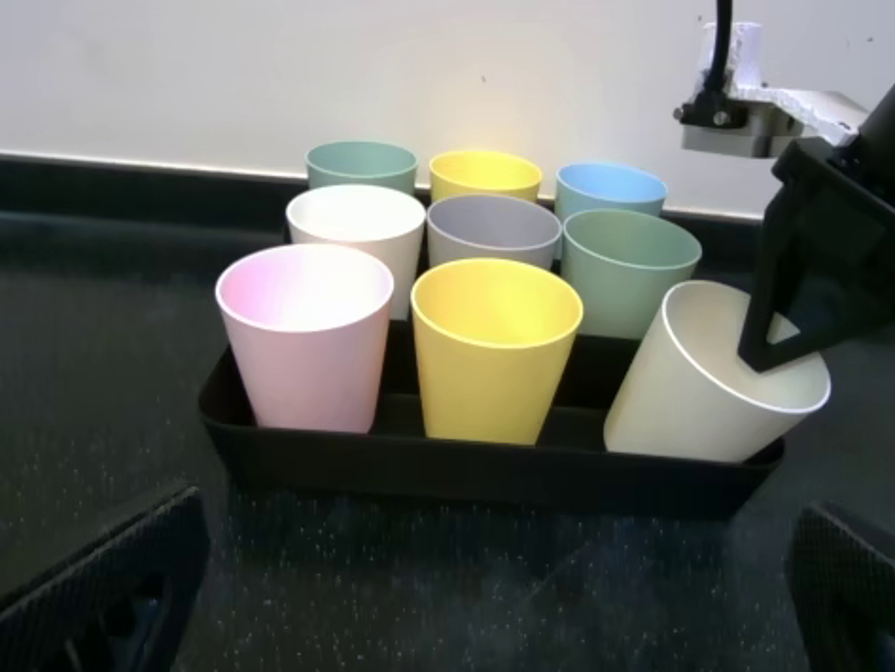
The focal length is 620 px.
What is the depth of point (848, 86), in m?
0.434
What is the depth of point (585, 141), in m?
0.456
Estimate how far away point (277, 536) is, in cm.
26.2
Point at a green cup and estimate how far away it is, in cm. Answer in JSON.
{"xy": [615, 271], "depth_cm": 31.1}
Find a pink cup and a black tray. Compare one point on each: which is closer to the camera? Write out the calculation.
Pink cup: pixel (303, 294), depth: about 29.5 cm
Black tray: pixel (561, 474), depth: about 26.4 cm
Comparison: 26.4 < 29.5
Answer: black tray
